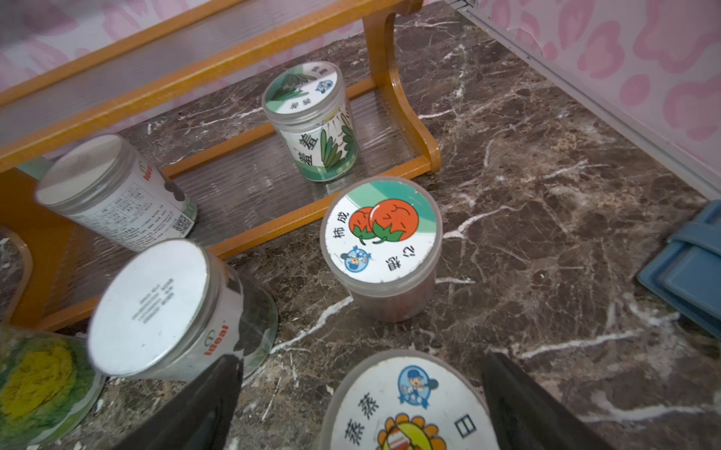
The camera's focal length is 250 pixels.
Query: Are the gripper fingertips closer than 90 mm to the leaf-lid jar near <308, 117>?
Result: no
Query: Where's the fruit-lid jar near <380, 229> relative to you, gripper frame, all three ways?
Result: It needs 14 mm to the right, 8 mm up and 92 mm forward.
